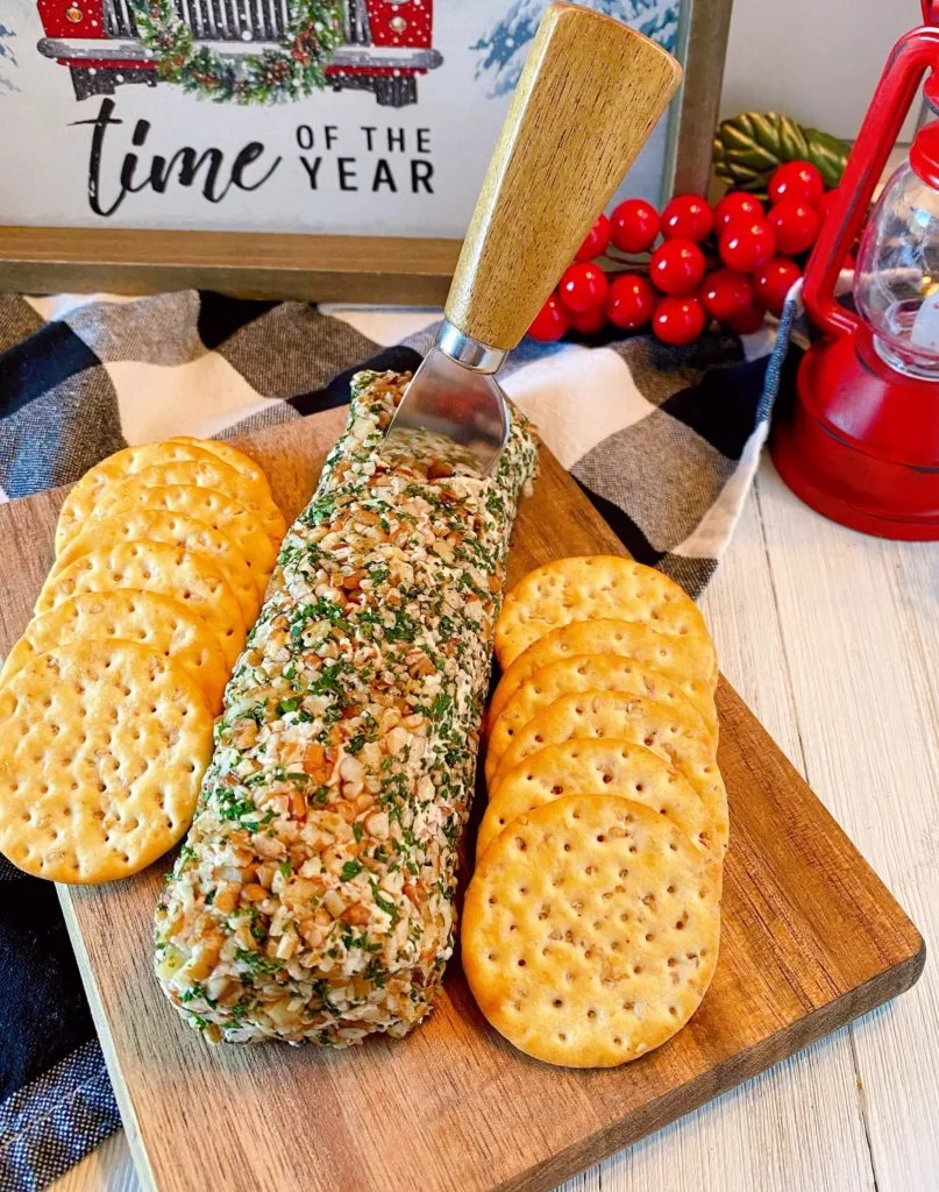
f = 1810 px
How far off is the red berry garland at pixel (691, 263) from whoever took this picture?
Roughly 0.584 m.
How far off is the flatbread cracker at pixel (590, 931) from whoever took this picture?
Roughly 0.428 m.
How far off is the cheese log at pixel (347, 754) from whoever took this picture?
Roughly 0.418 m.
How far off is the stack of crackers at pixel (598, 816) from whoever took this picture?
Roughly 0.437 m.
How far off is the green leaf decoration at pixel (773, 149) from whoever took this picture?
Roughly 0.629 m.
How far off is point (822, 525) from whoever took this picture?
Roughly 0.575 m.
